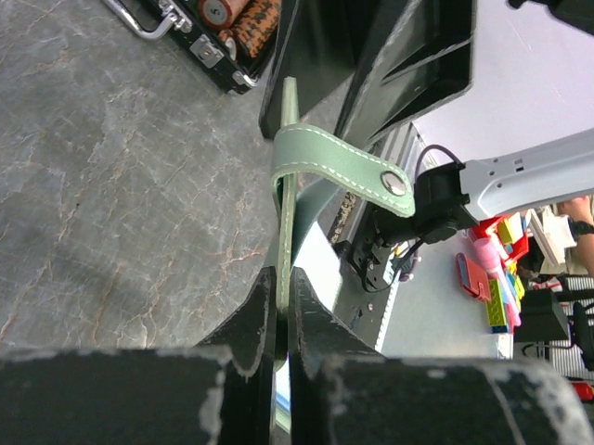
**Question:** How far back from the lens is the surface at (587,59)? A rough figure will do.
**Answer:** Somewhere near 64 cm.

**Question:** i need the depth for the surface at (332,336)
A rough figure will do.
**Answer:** Estimated at 8 cm.

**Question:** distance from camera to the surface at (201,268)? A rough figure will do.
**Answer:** That's 37 cm.

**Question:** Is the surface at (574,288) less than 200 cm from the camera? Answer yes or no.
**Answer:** no

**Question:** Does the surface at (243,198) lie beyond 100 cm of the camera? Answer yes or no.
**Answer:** no

